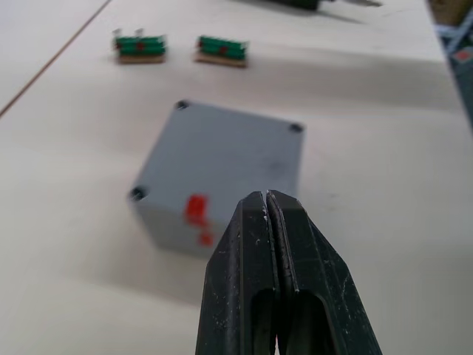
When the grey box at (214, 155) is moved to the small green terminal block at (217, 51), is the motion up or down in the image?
up

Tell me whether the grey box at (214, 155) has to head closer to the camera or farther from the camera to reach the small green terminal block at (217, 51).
farther

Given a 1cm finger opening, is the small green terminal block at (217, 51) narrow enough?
no

